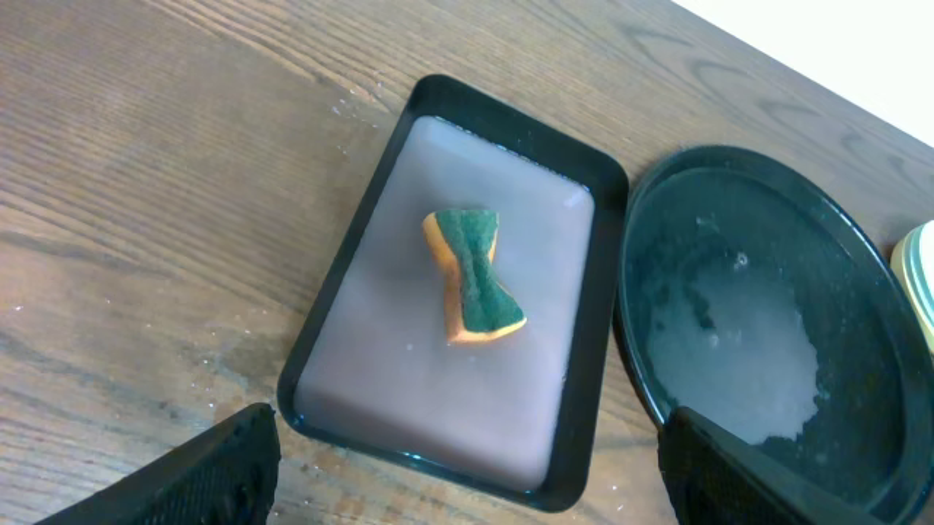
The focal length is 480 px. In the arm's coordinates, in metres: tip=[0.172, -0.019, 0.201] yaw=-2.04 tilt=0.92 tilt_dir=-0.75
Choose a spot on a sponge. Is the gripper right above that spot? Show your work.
Sponge: pixel (485, 315)
Going straight down, the gripper lands at: (344, 454)
Error right in the picture ≈ 0.076 m
Error up in the picture ≈ 0.084 m
Picture right, in the arm's axes = (cos(yaw), sin(yaw)) = (cos(-2.04), sin(-2.04)) = (-0.452, -0.892)
Picture up, in the arm's axes = (-sin(yaw), cos(yaw)) = (0.892, -0.452)
Move = error right × picture right + error up × picture up = 0.076 × (-0.452, -0.892) + 0.084 × (0.892, -0.452) = (0.041, -0.106) m
Goal = tip + move = (0.172, -0.019) + (0.041, -0.106) = (0.213, -0.125) m
Length of the move = √(0.041² + (-0.106)²) = 0.114 m
Lined up (within 0.02 m)? 0.114 ≥ 0.02, so no
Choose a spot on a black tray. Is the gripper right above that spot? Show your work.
Black tray: pixel (445, 99)
Going straight down, the gripper lands at: (344, 454)
Error right in the picture ≈ 0.045 m
Error up in the picture ≈ 0.256 m
Picture right, in the arm's axes = (cos(yaw), sin(yaw)) = (cos(-2.04), sin(-2.04)) = (-0.452, -0.892)
Picture up, in the arm's axes = (-sin(yaw), cos(yaw)) = (0.892, -0.452)
Move = error right × picture right + error up × picture up = 0.045 × (-0.452, -0.892) + 0.256 × (0.892, -0.452) = (0.208, -0.156) m
Goal = tip + move = (0.172, -0.019) + (0.208, -0.156) = (0.380, -0.175) m
Length of the move = √(0.208² + (-0.156)²) = 0.260 m
Lined up (within 0.02 m)? 0.260 ≥ 0.02, so no
